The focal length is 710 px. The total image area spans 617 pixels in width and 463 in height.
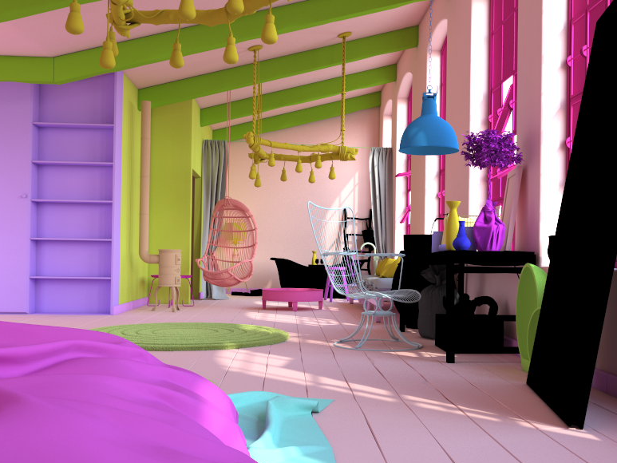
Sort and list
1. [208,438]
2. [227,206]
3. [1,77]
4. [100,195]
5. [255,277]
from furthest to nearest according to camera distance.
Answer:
[255,277]
[227,206]
[100,195]
[1,77]
[208,438]

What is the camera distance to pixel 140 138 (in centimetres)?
1026

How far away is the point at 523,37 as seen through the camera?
5615 millimetres

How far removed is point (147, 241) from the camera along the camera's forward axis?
9.57 metres

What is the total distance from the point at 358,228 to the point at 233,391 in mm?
10584

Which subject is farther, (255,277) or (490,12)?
(255,277)

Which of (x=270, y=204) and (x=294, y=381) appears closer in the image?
(x=294, y=381)

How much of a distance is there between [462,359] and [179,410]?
341 cm

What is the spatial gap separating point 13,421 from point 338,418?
1.97 m

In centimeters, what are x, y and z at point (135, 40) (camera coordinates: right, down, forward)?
(-194, -214, 808)

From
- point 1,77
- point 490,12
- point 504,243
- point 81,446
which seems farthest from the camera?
point 1,77

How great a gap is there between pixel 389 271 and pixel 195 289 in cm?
422

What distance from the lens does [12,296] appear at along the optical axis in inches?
343

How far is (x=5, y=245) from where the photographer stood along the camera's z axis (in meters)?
8.72

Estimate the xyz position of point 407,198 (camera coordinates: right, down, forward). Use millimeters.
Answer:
(1698, -566, 12095)

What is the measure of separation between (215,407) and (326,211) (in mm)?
11986

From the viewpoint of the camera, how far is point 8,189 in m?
8.75

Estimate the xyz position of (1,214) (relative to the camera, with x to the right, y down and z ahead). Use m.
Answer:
(-3.72, -0.20, 8.73)

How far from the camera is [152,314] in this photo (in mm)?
8903

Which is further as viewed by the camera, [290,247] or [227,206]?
[290,247]

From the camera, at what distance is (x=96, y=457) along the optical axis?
151cm

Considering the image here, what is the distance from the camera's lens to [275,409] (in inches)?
129

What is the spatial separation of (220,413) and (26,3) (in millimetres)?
4881
